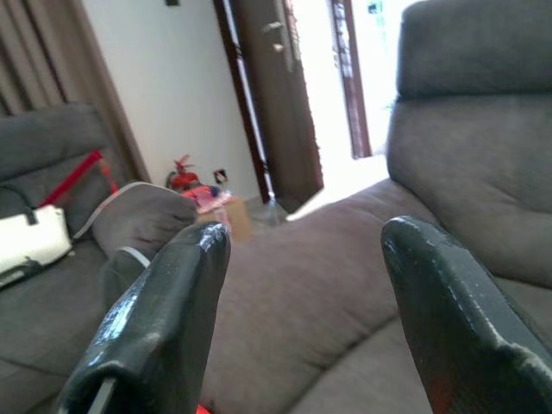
Operator: How far is the spot at [46, 318] from me, looking through this camera in millimetres? Roughly is fine.
Robot: ~868 mm
Operator: quick check: the spot at [500, 186] or the spot at [55, 335] closer to cam?
Robot: The spot at [500, 186]
Operator: Next, the distance between the spot at [55, 335] and the spot at [500, 186]. I need it in millimetres. Roughly is fine.
Robot: ~1040 mm
Operator: Depth check: which is nearer the camera, the spot at [123, 309] or the spot at [326, 225]?
Robot: The spot at [123, 309]
Operator: Is the spot at [243, 271] less than 340 mm out from the lens?
Robot: No
Operator: Please report the distance between the lens and the spot at [277, 239]. I need it in millimetres. Roughly is fine.
Robot: ~639 mm
Operator: Could you work out the distance between the spot at [46, 318] and the spot at [277, 239] in millimetres? Roughly is fine.
Robot: ~659 mm
